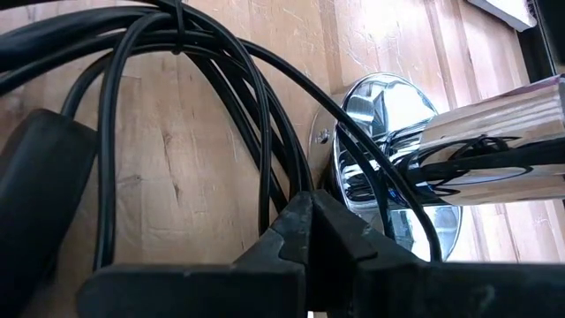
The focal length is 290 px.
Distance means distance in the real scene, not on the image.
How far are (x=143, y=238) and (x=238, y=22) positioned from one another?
10.9cm

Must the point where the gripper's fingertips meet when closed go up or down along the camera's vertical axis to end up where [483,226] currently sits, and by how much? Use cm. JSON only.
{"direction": "down", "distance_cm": 3.3}

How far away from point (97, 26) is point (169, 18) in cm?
2.4

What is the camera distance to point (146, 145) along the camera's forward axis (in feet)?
0.37

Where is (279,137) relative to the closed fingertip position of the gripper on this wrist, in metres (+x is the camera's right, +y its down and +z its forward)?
(-0.012, -0.029, 0.028)

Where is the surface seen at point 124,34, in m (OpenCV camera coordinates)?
(-0.052, -0.041, 0.093)

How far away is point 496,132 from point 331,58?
9.7cm

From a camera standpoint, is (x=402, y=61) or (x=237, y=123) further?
(x=402, y=61)

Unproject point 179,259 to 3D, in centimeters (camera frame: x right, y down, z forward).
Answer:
(-3.9, 3.8, 10.9)

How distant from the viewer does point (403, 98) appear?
0.17 metres

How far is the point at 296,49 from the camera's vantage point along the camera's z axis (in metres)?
0.16

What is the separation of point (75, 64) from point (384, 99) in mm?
143

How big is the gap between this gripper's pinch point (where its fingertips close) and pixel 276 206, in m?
0.02

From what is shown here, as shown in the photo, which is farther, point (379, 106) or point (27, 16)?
point (379, 106)

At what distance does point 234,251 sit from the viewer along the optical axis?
120 millimetres

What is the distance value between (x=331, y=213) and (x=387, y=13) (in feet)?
0.61

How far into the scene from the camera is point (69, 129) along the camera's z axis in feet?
0.28

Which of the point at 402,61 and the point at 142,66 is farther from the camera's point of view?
the point at 402,61

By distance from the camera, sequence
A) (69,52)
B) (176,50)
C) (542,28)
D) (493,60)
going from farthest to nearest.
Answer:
1. (542,28)
2. (493,60)
3. (176,50)
4. (69,52)

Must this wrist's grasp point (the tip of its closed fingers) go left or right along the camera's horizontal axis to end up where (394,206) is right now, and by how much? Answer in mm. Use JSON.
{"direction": "right", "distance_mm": 44}

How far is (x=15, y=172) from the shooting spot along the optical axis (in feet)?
0.25

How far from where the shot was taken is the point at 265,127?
0.11 m

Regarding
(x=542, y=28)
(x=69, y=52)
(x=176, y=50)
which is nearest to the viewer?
(x=69, y=52)

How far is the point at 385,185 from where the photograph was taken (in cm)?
13.8

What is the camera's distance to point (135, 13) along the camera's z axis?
100 mm

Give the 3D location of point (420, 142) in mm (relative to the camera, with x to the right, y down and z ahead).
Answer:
(62, -7, 128)

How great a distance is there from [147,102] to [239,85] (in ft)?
0.13
